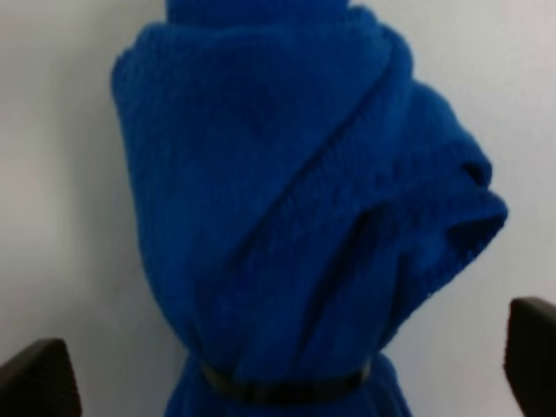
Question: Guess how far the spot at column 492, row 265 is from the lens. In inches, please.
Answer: 7.3

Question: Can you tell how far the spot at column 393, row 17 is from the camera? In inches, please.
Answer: 6.4

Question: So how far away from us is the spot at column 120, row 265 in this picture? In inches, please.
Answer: 6.6

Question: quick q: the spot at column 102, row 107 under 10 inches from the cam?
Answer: yes

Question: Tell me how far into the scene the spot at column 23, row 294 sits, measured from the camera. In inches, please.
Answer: 6.5

